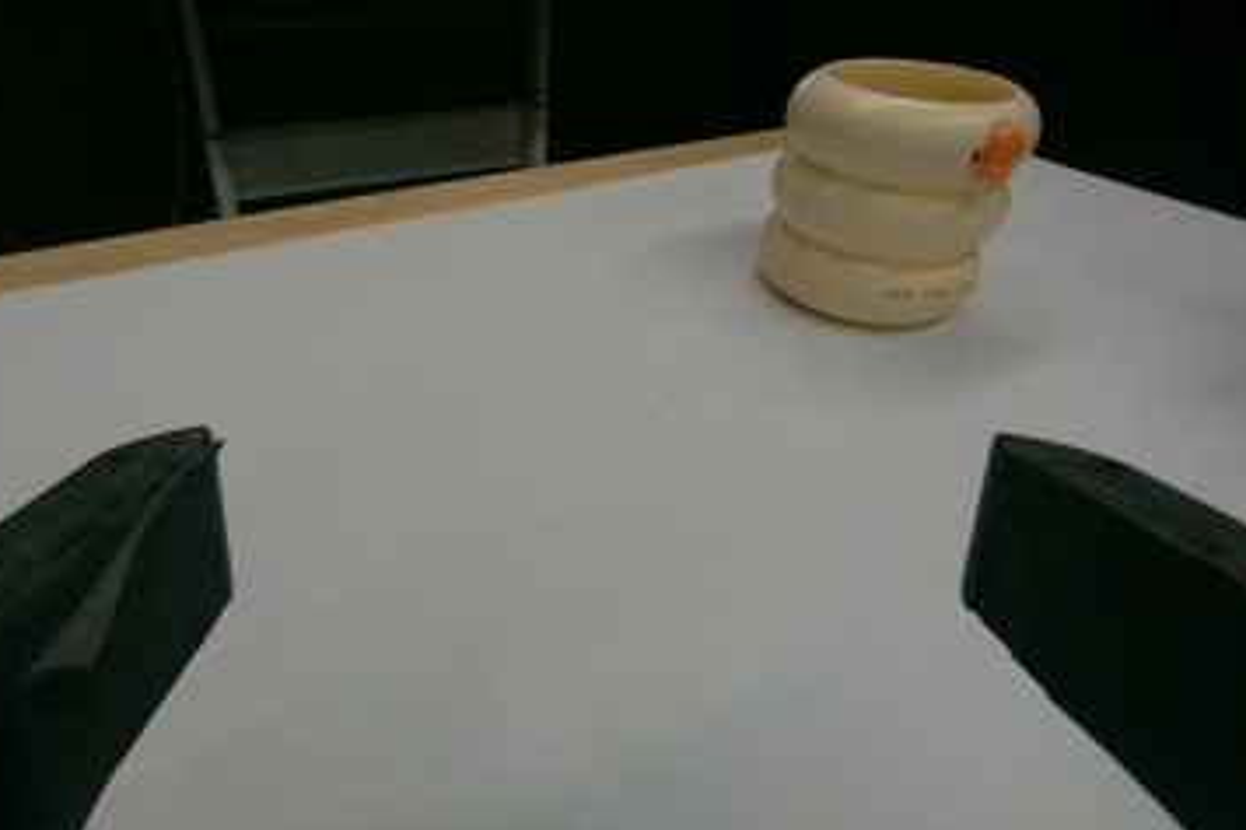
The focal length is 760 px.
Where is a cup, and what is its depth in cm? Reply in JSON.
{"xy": [915, 131], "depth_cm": 29.7}
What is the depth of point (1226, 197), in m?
0.577
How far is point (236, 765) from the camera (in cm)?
17.6
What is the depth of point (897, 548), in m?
0.241
